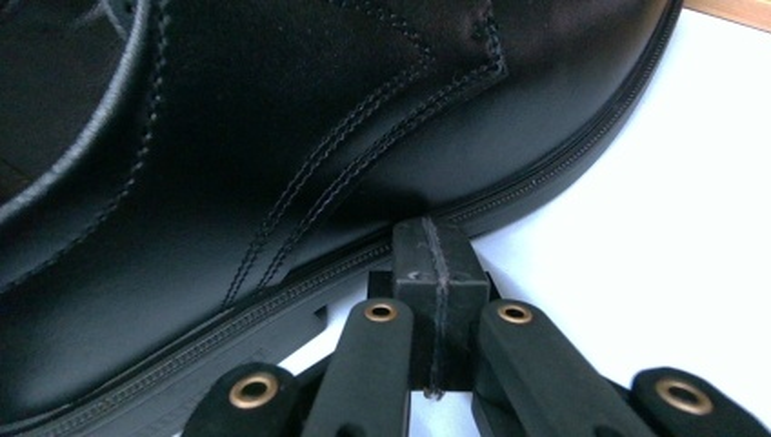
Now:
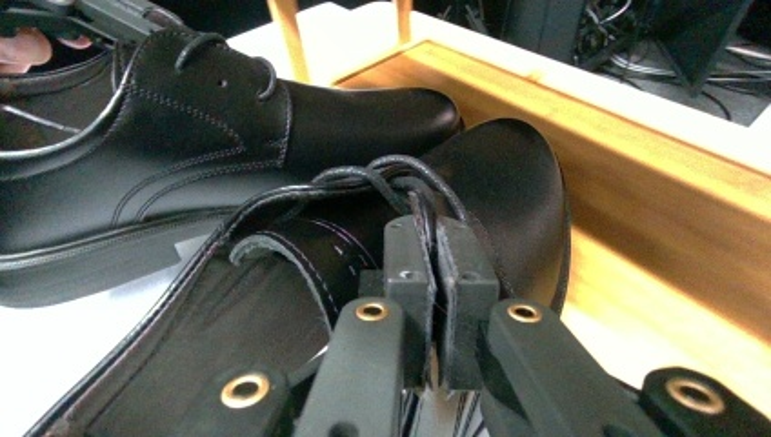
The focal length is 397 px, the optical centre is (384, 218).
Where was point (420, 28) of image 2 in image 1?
out of view
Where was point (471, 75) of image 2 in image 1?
out of view
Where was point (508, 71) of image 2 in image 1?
out of view
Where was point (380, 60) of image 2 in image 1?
out of view
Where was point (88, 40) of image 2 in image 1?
out of view
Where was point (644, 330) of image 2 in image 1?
out of view
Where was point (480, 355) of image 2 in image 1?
on the gripper
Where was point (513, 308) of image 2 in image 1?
on the gripper
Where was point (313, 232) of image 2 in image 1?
moved
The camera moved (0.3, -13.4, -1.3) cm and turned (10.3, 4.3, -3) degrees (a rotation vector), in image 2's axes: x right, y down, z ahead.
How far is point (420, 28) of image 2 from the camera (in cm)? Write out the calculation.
Match in image 1: out of view, so can't triangulate
Depth by eye ≈ 48.9 cm
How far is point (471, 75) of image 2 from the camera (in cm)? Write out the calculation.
Match in image 1: out of view, so can't triangulate
Depth by eye ≈ 40.3 cm
